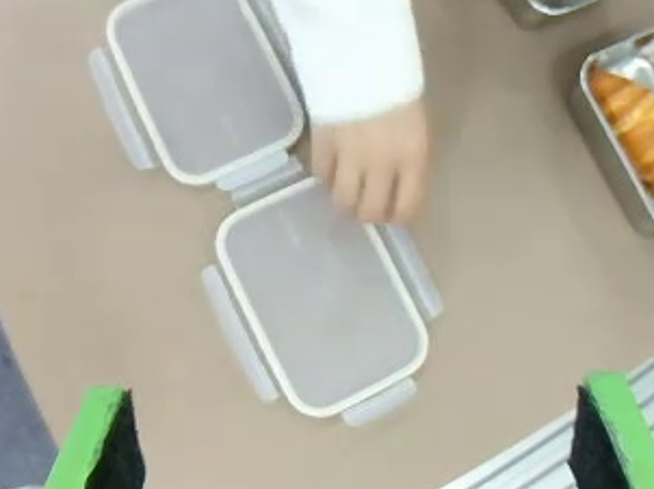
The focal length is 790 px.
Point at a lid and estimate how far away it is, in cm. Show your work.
Location: (215, 100)
Edge pixels: (135, 108), (269, 46)
Size in the image = sqrt((269 - 135)^2 + (108 - 46)^2) = 148 px
True size: about 13.1 cm
Depth = focal length * true size / size in the image = 790 * 13.1 / 148 = 69.9 cm
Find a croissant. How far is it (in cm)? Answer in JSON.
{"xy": [644, 122], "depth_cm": 69.5}
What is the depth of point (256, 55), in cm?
69.2
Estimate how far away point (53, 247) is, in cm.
62.7
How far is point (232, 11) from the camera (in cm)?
69.9
